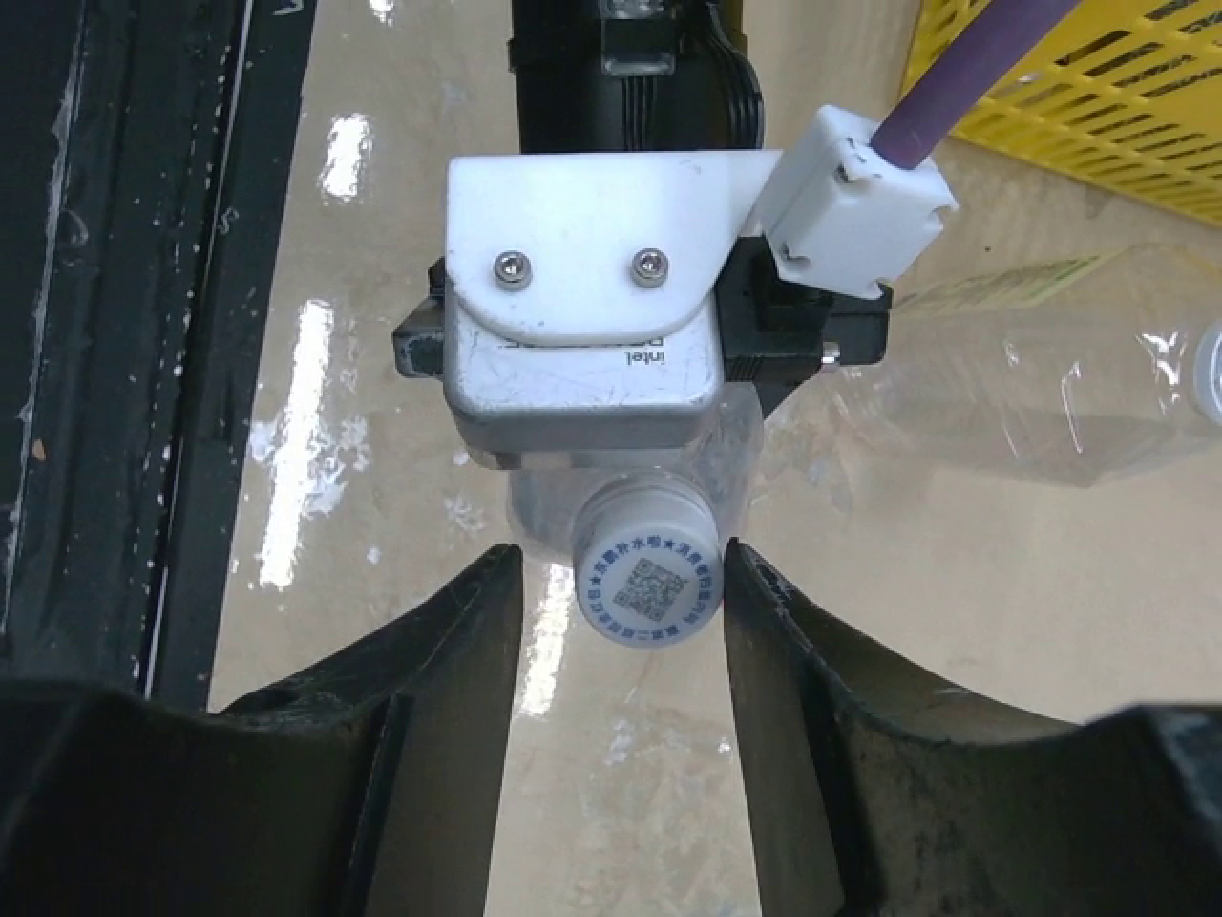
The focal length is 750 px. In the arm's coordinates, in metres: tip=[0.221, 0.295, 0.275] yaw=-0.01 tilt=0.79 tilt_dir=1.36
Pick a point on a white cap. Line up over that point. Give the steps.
White cap: at (646, 545)
Going straight down, the gripper lands at: (619, 560)
Error right in the image ~ 0.004 m
Error up in the image ~ 0.004 m
Image right, in the arm's axes = (cos(yaw), sin(yaw)) = (cos(-0.01), sin(-0.01)) = (1.000, -0.010)
Image up, in the arm's axes = (-sin(yaw), cos(yaw)) = (0.010, 1.000)
Move = error right * image right + error up * image up = 0.004 * (1.000, -0.010) + 0.004 * (0.010, 1.000) = (0.004, 0.004) m
Target = tip + move = (0.221, 0.295) + (0.004, 0.004) = (0.225, 0.299) m
Length of the move = sqrt(0.004**2 + 0.004**2) = 0.006 m
Lined up before the move (within 0.02 m)? 0.006 < 0.02, so yes
